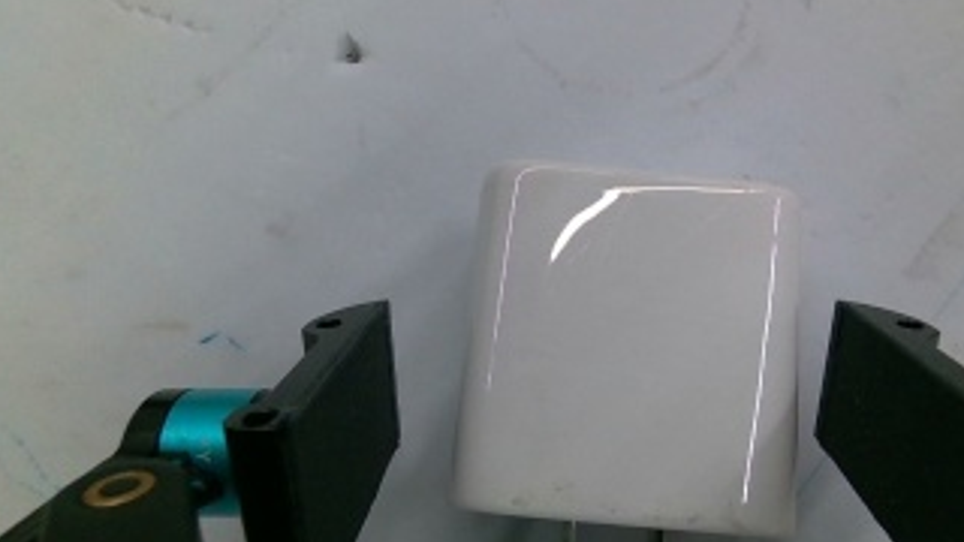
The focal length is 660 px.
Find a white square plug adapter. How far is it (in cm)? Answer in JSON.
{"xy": [628, 414], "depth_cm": 8.8}
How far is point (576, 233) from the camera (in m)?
0.09
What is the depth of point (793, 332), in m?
0.09
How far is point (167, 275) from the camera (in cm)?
11.3
